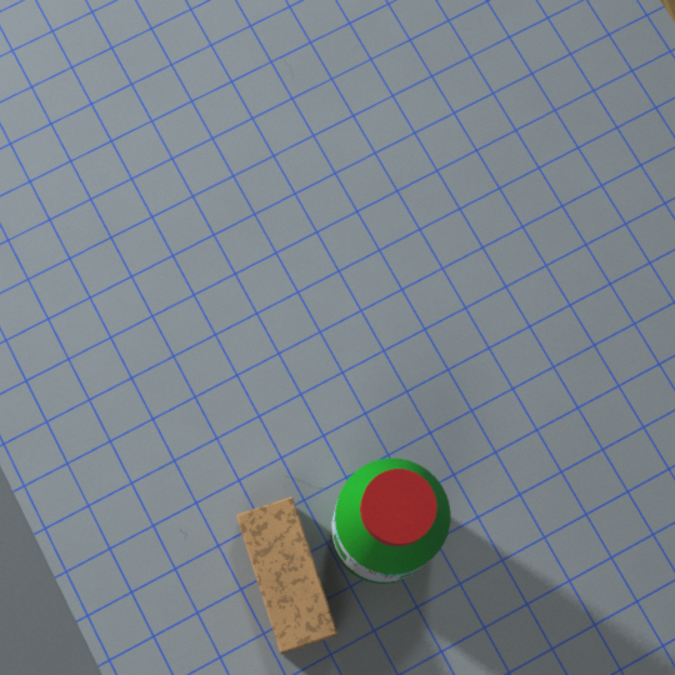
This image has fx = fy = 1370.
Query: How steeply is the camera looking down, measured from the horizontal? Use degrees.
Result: 76°
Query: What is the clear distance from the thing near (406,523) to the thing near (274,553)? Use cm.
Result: 1.2 cm
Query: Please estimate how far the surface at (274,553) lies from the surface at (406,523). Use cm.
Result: 9.2 cm
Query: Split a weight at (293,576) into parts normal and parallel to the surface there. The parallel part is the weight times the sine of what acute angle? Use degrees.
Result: 0°
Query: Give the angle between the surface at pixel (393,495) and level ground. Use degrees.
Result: 0°
